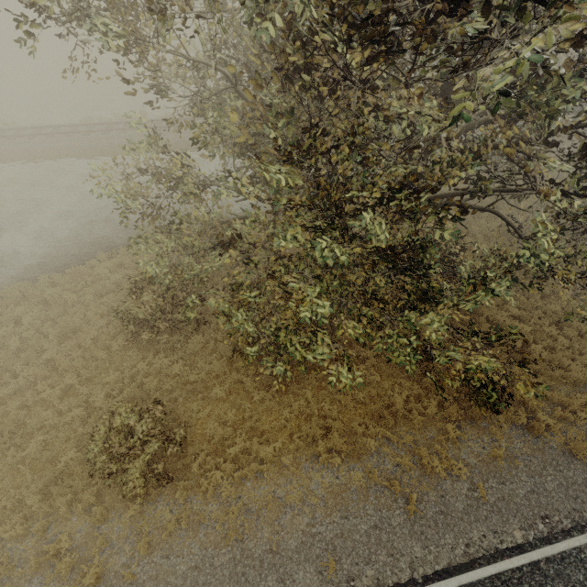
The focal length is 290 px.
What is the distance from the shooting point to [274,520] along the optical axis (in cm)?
843

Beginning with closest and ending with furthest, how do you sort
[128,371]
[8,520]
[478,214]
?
[8,520]
[128,371]
[478,214]

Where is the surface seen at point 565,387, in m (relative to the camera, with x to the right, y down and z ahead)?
(10.30, 3.56, 11.12)

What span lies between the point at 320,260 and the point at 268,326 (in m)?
4.47

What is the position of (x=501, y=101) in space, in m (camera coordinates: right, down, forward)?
(1.70, -1.57, 2.40)

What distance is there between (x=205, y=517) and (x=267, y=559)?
6.64 ft

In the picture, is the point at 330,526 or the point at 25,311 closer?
the point at 330,526

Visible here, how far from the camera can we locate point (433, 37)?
3.22 meters

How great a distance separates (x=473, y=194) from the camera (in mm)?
7098

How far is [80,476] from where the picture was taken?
9242mm

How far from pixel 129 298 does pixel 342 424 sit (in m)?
8.89

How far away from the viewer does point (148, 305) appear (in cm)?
1011

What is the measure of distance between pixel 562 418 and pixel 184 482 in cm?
1287

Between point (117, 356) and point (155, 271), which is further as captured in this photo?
point (117, 356)

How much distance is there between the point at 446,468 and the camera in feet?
30.6

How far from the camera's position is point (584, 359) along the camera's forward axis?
38.0ft

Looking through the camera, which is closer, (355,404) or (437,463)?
(437,463)

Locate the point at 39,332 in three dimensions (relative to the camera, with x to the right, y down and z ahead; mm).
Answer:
(-10976, 1687, 12703)

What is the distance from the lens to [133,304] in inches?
423

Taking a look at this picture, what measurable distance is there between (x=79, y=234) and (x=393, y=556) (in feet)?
68.0

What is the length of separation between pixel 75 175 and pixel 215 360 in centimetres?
2011

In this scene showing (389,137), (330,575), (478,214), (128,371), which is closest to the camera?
(389,137)
